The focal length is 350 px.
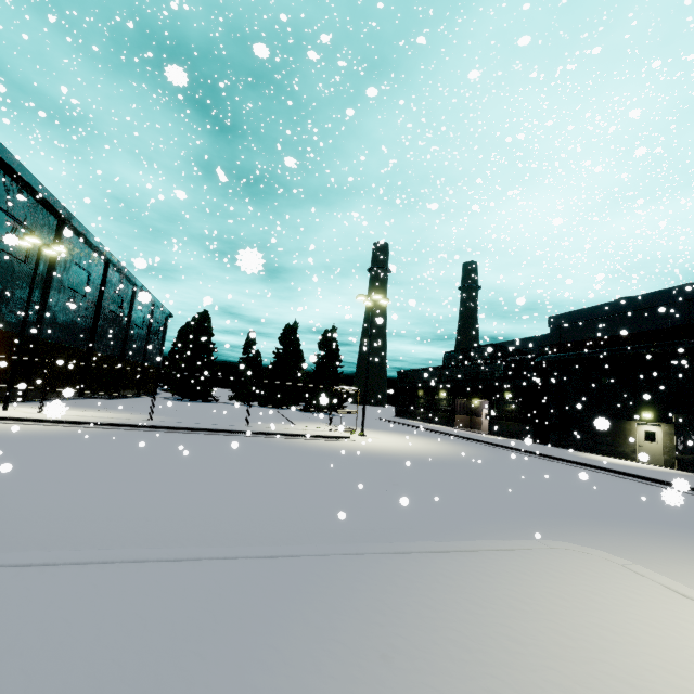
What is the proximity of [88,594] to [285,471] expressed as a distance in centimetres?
820

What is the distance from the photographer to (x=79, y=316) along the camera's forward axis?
114ft

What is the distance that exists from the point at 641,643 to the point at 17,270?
35721 millimetres

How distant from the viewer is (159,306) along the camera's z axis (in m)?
59.4

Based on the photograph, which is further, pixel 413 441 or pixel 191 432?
pixel 413 441

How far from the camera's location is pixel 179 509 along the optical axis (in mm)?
7344

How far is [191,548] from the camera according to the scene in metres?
5.00

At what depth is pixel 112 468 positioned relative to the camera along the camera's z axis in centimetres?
1010

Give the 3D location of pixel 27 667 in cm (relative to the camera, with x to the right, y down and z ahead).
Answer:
(-257, 258, 279)

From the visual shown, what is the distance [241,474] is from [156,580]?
269 inches

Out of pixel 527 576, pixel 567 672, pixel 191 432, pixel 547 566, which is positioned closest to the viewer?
pixel 567 672

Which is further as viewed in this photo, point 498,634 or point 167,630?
point 498,634

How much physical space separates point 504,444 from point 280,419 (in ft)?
62.8

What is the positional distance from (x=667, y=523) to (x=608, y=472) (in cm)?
923

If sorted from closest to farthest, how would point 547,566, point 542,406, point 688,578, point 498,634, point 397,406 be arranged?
1. point 498,634
2. point 547,566
3. point 688,578
4. point 542,406
5. point 397,406

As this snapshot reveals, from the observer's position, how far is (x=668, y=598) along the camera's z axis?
4859mm

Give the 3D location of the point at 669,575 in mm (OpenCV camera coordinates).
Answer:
(5792, 4098, 6230)

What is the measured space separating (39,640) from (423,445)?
21588 mm

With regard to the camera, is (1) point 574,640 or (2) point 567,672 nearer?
(2) point 567,672

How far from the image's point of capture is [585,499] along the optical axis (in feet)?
37.9

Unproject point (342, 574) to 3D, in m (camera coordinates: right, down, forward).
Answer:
(-0.07, 3.08, 4.70)

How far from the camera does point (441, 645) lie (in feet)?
11.4

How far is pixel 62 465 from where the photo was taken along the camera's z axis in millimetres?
9969
